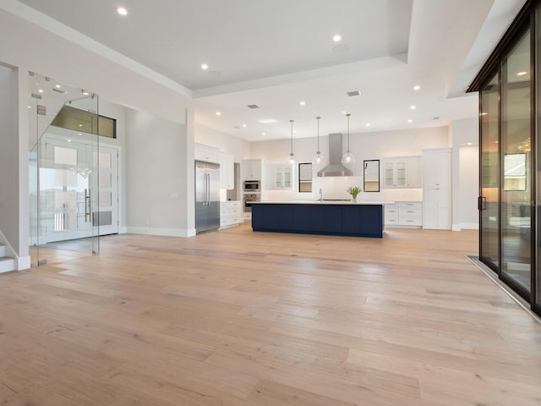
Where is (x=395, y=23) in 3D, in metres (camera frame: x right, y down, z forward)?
(1.68, -2.42, 3.79)

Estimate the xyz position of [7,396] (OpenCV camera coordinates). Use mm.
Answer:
(-1336, 980, 1429)

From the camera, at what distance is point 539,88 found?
239 centimetres

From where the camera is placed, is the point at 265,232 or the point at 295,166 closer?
the point at 265,232

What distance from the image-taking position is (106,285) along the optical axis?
3.23m

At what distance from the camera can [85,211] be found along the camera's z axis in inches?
201

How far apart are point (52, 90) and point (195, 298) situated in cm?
407

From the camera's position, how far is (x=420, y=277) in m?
3.52

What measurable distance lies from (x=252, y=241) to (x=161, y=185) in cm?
286

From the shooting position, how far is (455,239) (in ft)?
21.0

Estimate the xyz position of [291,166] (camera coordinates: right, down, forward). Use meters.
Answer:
(0.76, -1.35, 10.35)

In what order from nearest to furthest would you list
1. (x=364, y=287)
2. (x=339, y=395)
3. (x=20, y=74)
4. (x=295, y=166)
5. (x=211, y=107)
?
1. (x=339, y=395)
2. (x=364, y=287)
3. (x=20, y=74)
4. (x=211, y=107)
5. (x=295, y=166)

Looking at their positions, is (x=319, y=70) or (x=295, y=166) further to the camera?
(x=295, y=166)

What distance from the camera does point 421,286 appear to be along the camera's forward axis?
3150 mm

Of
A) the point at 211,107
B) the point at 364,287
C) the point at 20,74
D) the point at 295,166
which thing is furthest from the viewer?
the point at 295,166

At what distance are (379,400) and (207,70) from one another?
17.8 feet

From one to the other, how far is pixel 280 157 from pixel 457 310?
8896 mm

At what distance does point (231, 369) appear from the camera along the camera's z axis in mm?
1642

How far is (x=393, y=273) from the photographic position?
3.67 meters

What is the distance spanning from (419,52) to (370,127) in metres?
4.78

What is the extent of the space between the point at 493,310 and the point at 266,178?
342 inches

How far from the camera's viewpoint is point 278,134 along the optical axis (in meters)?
10.0

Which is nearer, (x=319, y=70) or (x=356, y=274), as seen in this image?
(x=356, y=274)
